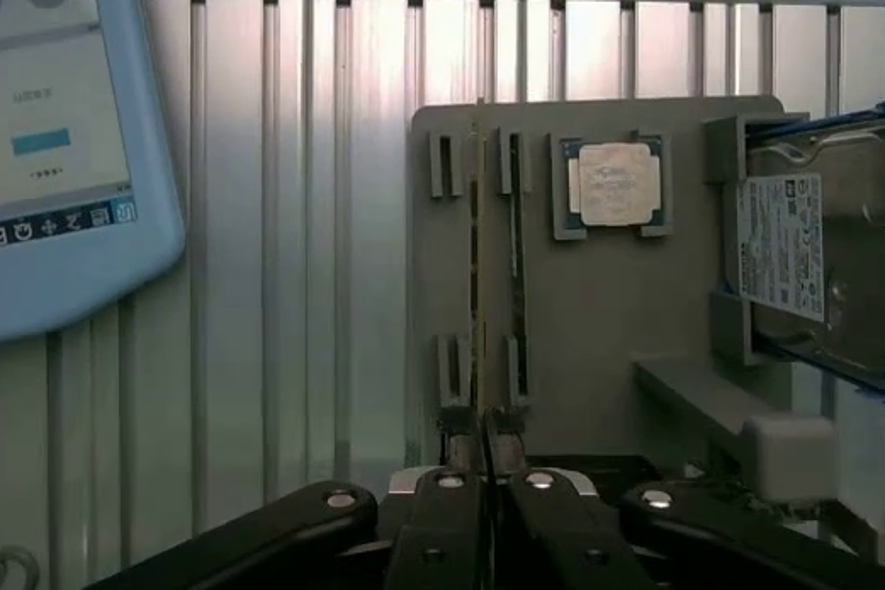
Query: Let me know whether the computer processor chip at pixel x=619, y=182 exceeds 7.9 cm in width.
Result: no
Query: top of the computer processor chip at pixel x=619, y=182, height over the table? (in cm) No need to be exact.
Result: 2 cm
